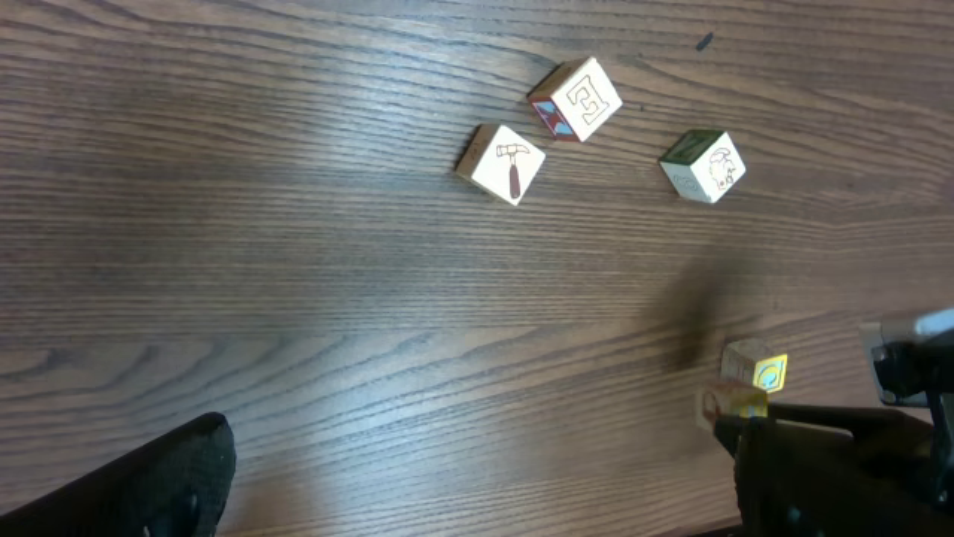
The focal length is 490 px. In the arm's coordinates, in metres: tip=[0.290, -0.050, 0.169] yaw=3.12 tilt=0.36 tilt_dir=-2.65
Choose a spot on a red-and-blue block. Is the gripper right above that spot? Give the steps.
Red-and-blue block: pixel (577, 99)
Going straight down, the gripper lands at: (370, 243)
Gap right in the picture: about 0.100 m
Gap up in the picture: about 0.074 m
Picture right, in the arm's axes = (cos(yaw), sin(yaw)) = (cos(3.12), sin(3.12)) = (-1.000, 0.022)
Picture up, in the arm's axes = (-sin(yaw), cos(yaw)) = (-0.022, -1.000)
Move = gap right * picture right + gap up * picture up = 0.100 * (-1.000, 0.022) + 0.074 * (-0.022, -1.000) = (-0.102, -0.072) m
New position = tip + move = (0.290, -0.050) + (-0.102, -0.072) = (0.188, -0.122) m
Length of the move = sqrt((-0.102)^2 + (-0.072)^2) = 0.125 m
Lined up (within 0.02 m)? 0.125 >= 0.02, so no
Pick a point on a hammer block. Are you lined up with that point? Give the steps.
Hammer block: pixel (507, 161)
Going straight down, the gripper lands at: (370, 243)
Gap right in the picture: about 0.065 m
Gap up in the picture: about 0.043 m
Picture right, in the arm's axes = (cos(yaw), sin(yaw)) = (cos(3.12), sin(3.12)) = (-1.000, 0.022)
Picture up, in the arm's axes = (-sin(yaw), cos(yaw)) = (-0.022, -1.000)
Move = gap right * picture right + gap up * picture up = 0.065 * (-1.000, 0.022) + 0.043 * (-0.022, -1.000) = (-0.066, -0.042) m
New position = tip + move = (0.290, -0.050) + (-0.066, -0.042) = (0.224, -0.092) m
Length of the move = sqrt((-0.066)^2 + (-0.042)^2) = 0.078 m
Lined up (within 0.02 m)? 0.078 >= 0.02, so no
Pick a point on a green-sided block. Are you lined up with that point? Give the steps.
Green-sided block: pixel (701, 166)
Going straight down, the gripper lands at: (370, 243)
Gap right in the picture: about 0.183 m
Gap up in the picture: about 0.041 m
Picture right, in the arm's axes = (cos(yaw), sin(yaw)) = (cos(3.12), sin(3.12)) = (-1.000, 0.022)
Picture up, in the arm's axes = (-sin(yaw), cos(yaw)) = (-0.022, -1.000)
Move = gap right * picture right + gap up * picture up = 0.183 * (-1.000, 0.022) + 0.041 * (-0.022, -1.000) = (-0.184, -0.037) m
New position = tip + move = (0.290, -0.050) + (-0.184, -0.037) = (0.106, -0.087) m
Length of the move = sqrt((-0.184)^2 + (-0.037)^2) = 0.188 m
Lined up (within 0.02 m)? 0.188 >= 0.02, so no
